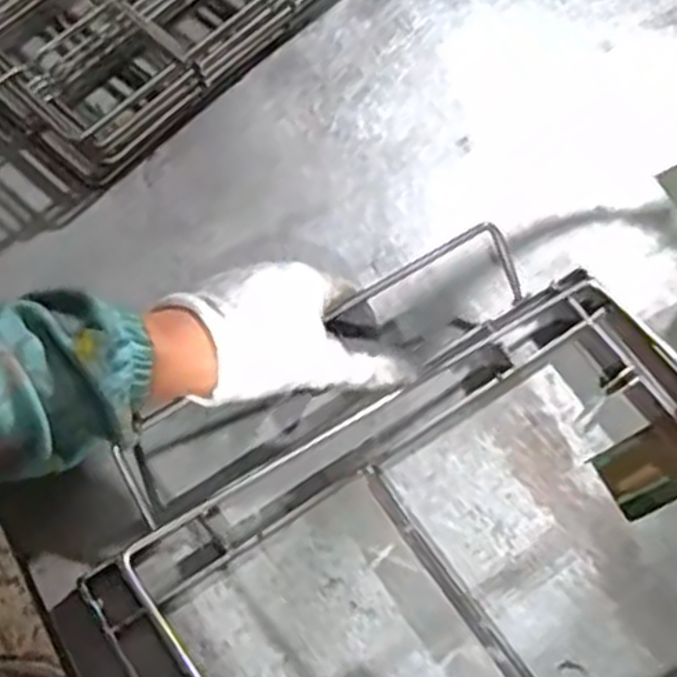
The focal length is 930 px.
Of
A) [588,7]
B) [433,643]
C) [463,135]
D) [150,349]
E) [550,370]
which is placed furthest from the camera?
[588,7]

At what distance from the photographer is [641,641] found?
489 millimetres

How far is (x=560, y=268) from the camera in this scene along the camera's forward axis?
1.837 feet

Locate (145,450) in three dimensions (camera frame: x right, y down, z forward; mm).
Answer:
(-102, 59, 479)

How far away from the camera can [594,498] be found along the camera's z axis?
51.6 centimetres

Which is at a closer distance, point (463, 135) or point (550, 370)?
point (550, 370)

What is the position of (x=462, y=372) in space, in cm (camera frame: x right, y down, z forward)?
(6.5, 1.9, 52.8)

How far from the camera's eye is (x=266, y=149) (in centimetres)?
55.5

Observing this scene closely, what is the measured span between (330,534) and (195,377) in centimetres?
12.1

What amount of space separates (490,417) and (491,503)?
4.7 centimetres

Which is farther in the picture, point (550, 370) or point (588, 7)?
point (588, 7)

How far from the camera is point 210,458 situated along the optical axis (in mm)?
489

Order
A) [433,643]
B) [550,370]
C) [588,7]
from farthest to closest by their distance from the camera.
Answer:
[588,7] > [550,370] > [433,643]

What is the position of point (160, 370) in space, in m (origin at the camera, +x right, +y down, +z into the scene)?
(-0.079, 0.014, 0.403)

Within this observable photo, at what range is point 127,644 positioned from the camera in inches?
17.12

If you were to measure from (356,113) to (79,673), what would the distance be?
35.9 centimetres

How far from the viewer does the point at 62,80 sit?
0.516m

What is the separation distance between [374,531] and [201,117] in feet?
0.870

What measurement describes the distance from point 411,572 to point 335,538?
0.041 metres

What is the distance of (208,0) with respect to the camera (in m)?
0.588

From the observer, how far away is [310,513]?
18.78 inches

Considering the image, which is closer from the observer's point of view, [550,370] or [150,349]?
[150,349]

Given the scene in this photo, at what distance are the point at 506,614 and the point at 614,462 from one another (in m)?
0.104
